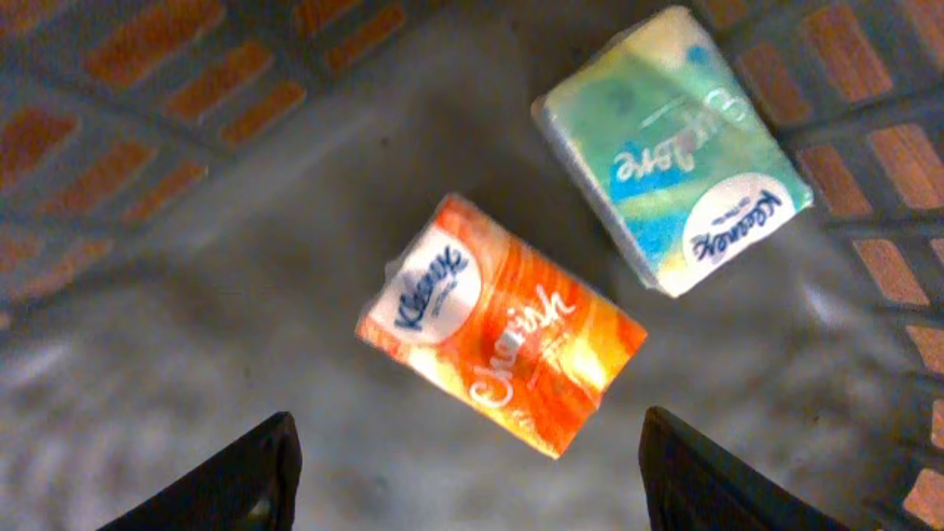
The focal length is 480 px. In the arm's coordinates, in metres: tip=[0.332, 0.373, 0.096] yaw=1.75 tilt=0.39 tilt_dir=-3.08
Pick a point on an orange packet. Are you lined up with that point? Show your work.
Orange packet: pixel (483, 317)
Where the gripper would land: (461, 373)
Error right in the image ≈ 0.006 m
Error up in the image ≈ 0.016 m
Image right, in the arm's axes = (cos(yaw), sin(yaw)) = (cos(1.75), sin(1.75)) = (-0.178, 0.984)
Image up, in the arm's axes = (-sin(yaw), cos(yaw)) = (-0.984, -0.178)
Move = error right * image right + error up * image up = 0.006 * (-0.178, 0.984) + 0.016 * (-0.984, -0.178) = (-0.017, 0.003) m
Goal = tip + move = (0.332, 0.373) + (-0.017, 0.003) = (0.315, 0.376) m
Distance to move = sqrt((-0.017)^2 + 0.003^2) = 0.017 m
Lined up (within 0.02 m)? 0.017 < 0.02, so yes
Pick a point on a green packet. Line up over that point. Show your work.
Green packet: pixel (683, 171)
Where the gripper would land: (461, 373)
Error right in the image ≈ 0.064 m
Error up in the image ≈ 0.058 m
Image right, in the arm's axes = (cos(yaw), sin(yaw)) = (cos(1.75), sin(1.75)) = (-0.178, 0.984)
Image up, in the arm's axes = (-sin(yaw), cos(yaw)) = (-0.984, -0.178)
Move = error right * image right + error up * image up = 0.064 * (-0.178, 0.984) + 0.058 * (-0.984, -0.178) = (-0.068, 0.053) m
Goal = tip + move = (0.332, 0.373) + (-0.068, 0.053) = (0.264, 0.426) m
Distance to move = sqrt((-0.068)^2 + 0.053^2) = 0.086 m
Lined up before moving (within 0.02 m)? 0.086 >= 0.02, so no
